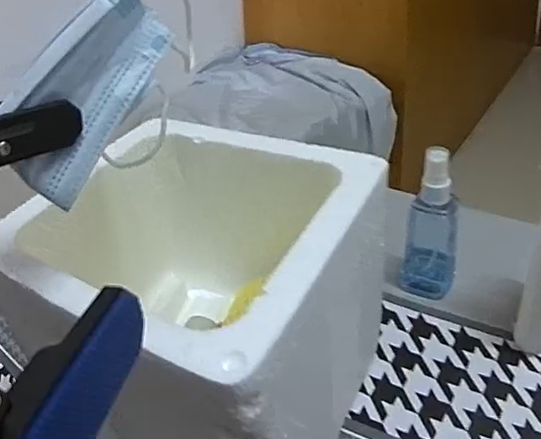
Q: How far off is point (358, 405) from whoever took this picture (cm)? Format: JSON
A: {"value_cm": 34.0}
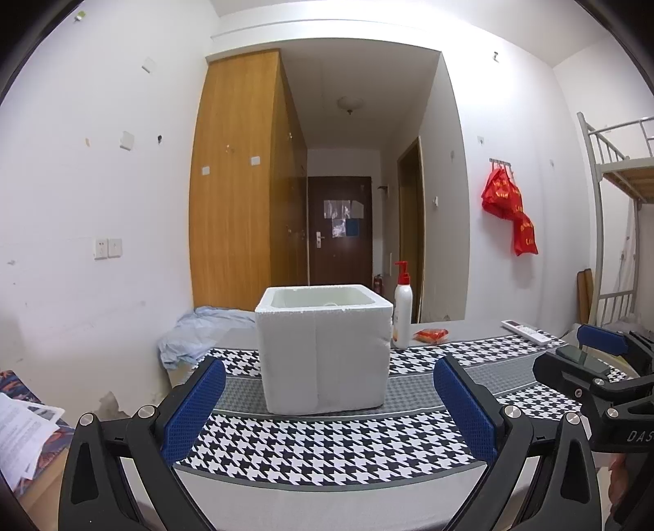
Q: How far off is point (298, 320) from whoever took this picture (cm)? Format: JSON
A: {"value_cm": 30.4}
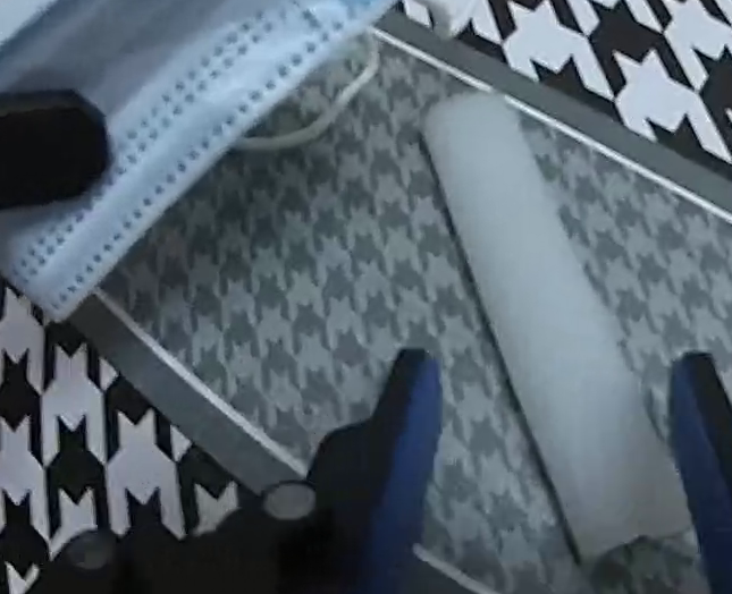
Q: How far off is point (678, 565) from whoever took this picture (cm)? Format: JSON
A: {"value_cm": 12.0}
